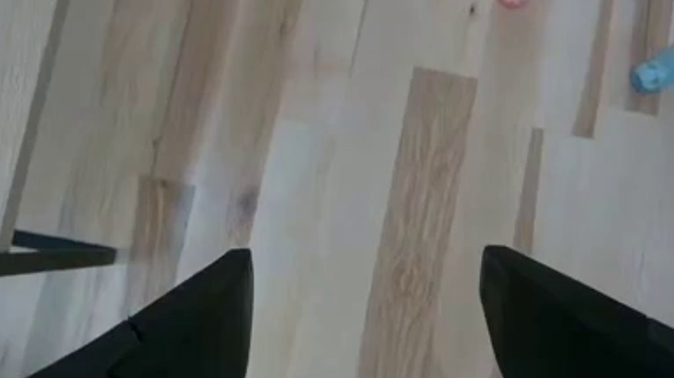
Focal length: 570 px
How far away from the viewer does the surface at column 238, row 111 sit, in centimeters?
39.6 cm
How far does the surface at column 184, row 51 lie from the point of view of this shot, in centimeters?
39.8 cm
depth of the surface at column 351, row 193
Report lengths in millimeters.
396 mm
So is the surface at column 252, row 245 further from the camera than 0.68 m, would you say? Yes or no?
No
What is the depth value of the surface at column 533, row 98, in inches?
16.1 in
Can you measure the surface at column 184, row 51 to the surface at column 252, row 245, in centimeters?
14.6 cm
